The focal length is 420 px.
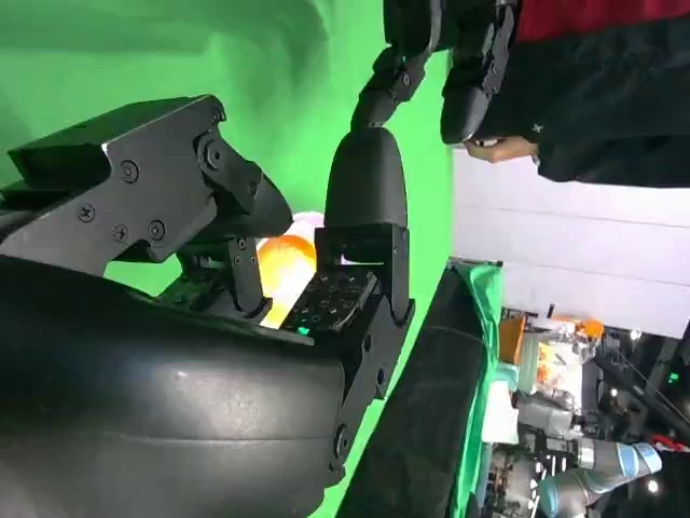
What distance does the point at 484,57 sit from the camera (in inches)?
9.17

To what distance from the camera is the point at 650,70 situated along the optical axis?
2.099 ft

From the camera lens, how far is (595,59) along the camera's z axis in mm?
667
